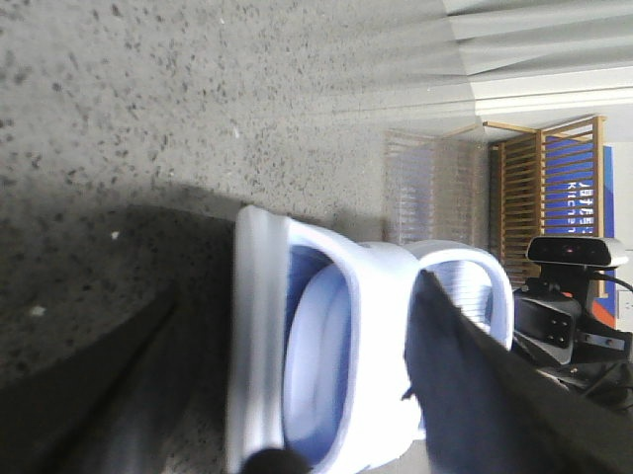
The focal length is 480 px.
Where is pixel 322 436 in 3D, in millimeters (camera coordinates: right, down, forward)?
(2, 75, 165)

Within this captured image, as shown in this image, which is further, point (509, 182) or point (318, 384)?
point (509, 182)

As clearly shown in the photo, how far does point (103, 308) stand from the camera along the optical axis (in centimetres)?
12.8

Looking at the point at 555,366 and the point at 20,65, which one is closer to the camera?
the point at 20,65

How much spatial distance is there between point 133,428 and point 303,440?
0.326 ft

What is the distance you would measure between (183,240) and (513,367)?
0.109m

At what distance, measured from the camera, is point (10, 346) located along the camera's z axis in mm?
105

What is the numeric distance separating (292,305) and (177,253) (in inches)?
1.88

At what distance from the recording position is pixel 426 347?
0.107 meters

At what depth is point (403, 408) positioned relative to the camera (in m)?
0.185

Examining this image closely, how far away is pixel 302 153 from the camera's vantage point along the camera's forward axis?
24.3cm

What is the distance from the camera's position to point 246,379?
13.6 cm

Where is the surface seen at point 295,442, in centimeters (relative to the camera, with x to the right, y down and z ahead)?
(-0.7, 7.6, 16.2)

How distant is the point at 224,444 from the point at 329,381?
4.6 cm

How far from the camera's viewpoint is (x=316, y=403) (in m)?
0.170

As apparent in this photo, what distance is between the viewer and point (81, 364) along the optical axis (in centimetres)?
7.5

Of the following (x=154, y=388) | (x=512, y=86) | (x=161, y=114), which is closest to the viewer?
(x=154, y=388)

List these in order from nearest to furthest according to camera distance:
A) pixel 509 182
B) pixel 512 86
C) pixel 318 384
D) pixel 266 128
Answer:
pixel 318 384, pixel 266 128, pixel 512 86, pixel 509 182

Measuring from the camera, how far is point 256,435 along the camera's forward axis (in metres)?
0.136

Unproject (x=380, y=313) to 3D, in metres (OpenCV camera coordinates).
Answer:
(0.021, 0.033, 0.163)

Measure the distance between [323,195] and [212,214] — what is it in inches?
4.17

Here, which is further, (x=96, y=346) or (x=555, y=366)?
(x=555, y=366)

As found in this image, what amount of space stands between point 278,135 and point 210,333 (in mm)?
94
